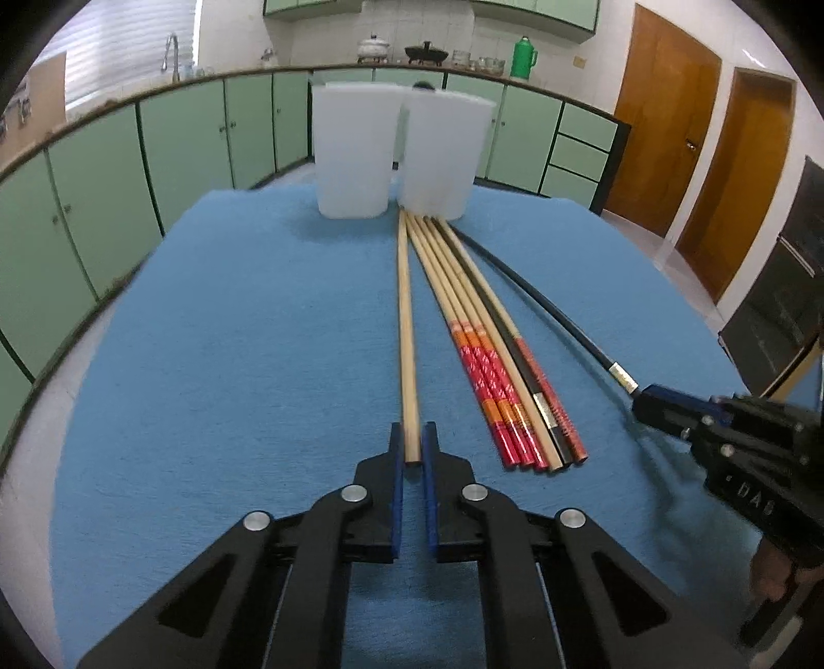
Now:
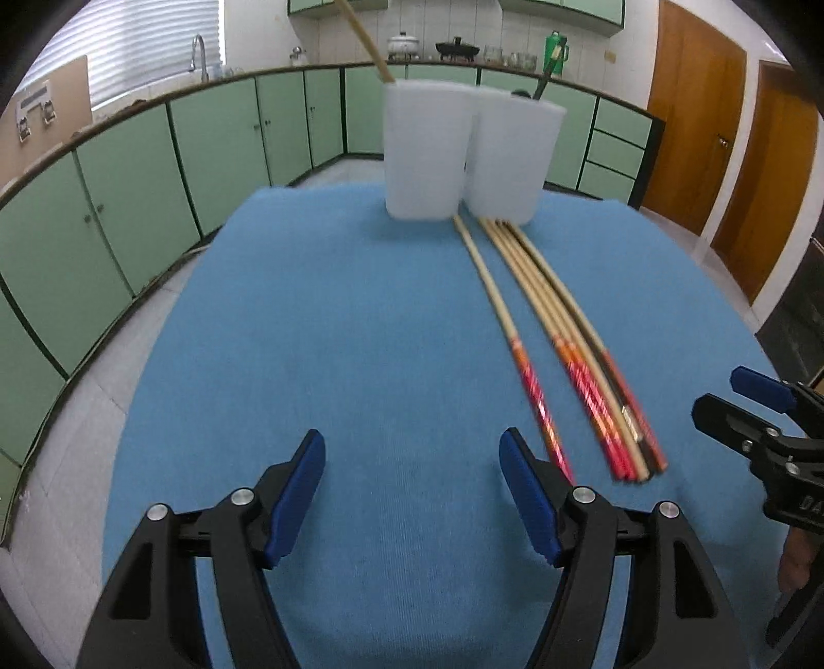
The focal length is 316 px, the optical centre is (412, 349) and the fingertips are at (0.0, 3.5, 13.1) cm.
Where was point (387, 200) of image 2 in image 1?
[318, 199]
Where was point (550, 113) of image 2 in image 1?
[477, 109]
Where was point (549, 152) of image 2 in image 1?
[477, 148]
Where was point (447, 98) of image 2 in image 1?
[375, 97]
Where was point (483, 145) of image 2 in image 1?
[410, 143]
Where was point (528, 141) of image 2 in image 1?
[455, 137]
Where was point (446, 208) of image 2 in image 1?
[375, 206]
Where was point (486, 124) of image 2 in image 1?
[413, 122]
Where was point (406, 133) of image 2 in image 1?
[335, 132]
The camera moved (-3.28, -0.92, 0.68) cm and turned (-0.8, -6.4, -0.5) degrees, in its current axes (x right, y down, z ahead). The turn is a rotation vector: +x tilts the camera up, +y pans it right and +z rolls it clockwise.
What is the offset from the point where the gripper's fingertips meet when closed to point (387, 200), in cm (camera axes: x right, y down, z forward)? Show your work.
Match in image 1: (318, 199)
Lens distortion: too large to triangulate
Depth ~ 25.6 cm
Right of the camera ~ -2.3 cm
Down from the camera ~ -13.2 cm
From the fingertips = (right, down, depth) - fingertips = (-2.3, -13.2, 25.6) - (0.0, 3.5, 13.1) = (-2.3, -16.7, 12.5) cm
Between the fingers? no
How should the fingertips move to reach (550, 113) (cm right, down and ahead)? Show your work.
Match in image 1: (477, 109)
Lens distortion: too large to triangulate
Depth ~ 17.7 cm
Right of the camera ~ 10.8 cm
Down from the camera ~ -18.4 cm
From the fingertips = (right, down, depth) - fingertips = (10.8, -18.4, 17.7) - (0.0, 3.5, 13.1) = (10.8, -21.9, 4.6) cm
Between the fingers? no
